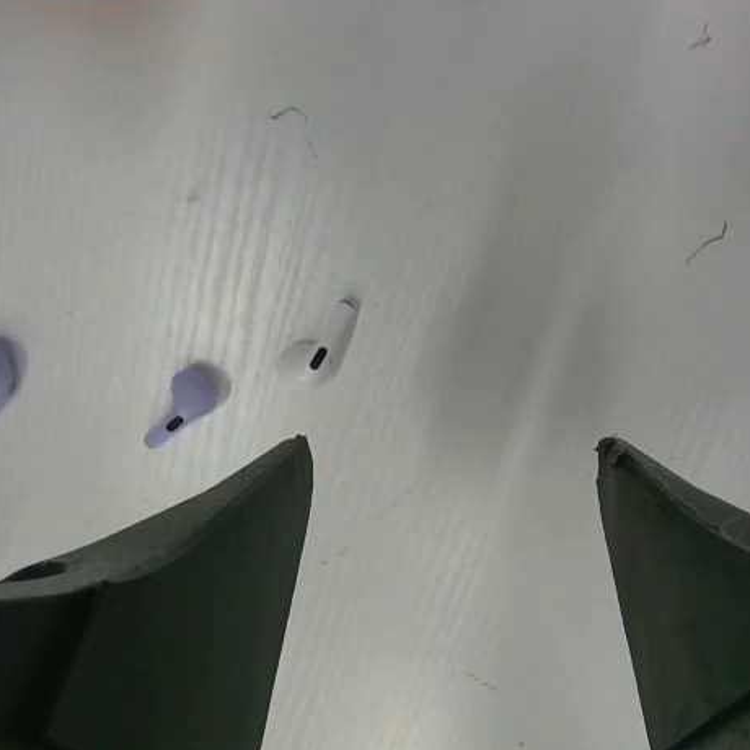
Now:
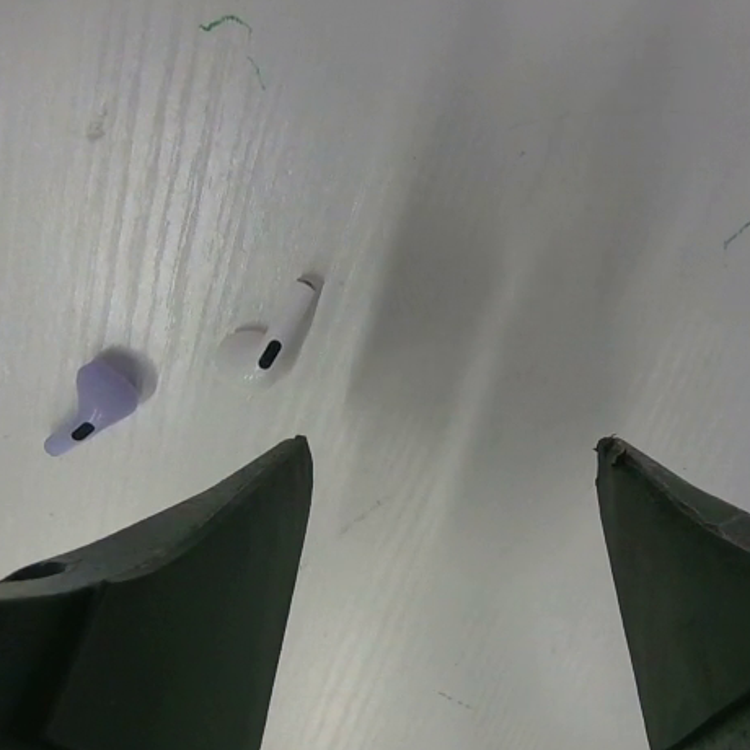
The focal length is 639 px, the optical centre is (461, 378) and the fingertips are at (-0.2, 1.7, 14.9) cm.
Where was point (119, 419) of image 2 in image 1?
[201, 418]
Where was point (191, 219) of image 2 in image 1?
[260, 257]
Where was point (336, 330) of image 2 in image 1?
[372, 341]
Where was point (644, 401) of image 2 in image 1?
[630, 397]
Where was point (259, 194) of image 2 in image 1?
[311, 235]
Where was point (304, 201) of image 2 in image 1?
[345, 240]
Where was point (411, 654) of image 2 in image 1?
[440, 635]
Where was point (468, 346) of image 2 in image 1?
[479, 351]
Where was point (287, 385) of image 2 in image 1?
[333, 387]
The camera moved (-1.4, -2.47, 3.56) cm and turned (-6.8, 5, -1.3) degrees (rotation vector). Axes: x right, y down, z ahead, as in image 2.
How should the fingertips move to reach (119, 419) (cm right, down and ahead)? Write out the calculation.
In image 1: (201, 418)
Lens distortion: small
Corrected for the turn = (201, 418) rotated by (6.8, -5, 1.3) degrees = (133, 335)
Disparity in y = 335 - 419 = -84 px
Pixels from centre = 335 - 378 = -43 px
Depth = (focal length * move down - pixels from centre * move ahead) / disparity = (639 * (-2.47) - (-43) * 3.56) / (-84) = (-1578.33 - (-153.08)) / (-84) = -1425.25 / (-84) = 17.0 cm
Right of the camera = (x - centre x) * depth / focal length = (119 - 461) * 17.0 / 639 = -9.1 cm
Down from the camera = (y - centre y) * depth / focal length = (419 - 378) * 17.0 / 639 = 1.1 cm
Offset = (right, down, depth) - fingertips = (-9.1, 1.1, 17.0) - (-0.2, 1.7, 14.9) = (-8.9, -0.6, 2.1) cm
Would the fingertips close on that exact spot? no
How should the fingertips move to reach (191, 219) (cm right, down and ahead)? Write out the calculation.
In image 1: (260, 257)
Lens distortion: small
Corrected for the turn = (260, 257) rotated by (6.8, -5, 1.3) degrees = (193, 165)
Disparity in y = 165 - 219 = -54 px
Pixels from centre = 165 - 378 = -213 px
Depth = (focal length * move down - pixels from centre * move ahead) / disparity = (639 * (-2.47) - (-213) * 3.56) / (-54) = (-1578.33 - (-758.28)) / (-54) = -820.05 / (-54) = 15.2 cm
Right of the camera = (x - centre x) * depth / focal length = (191 - 461) * 15.2 / 639 = -6.4 cm
Down from the camera = (y - centre y) * depth / focal length = (219 - 378) * 15.2 / 639 = -3.8 cm
Offset = (right, down, depth) - fingertips = (-6.4, -3.8, 15.2) - (-0.2, 1.7, 14.9) = (-6.2, -5.5, 0.3) cm
Would the fingertips close on that exact spot? no
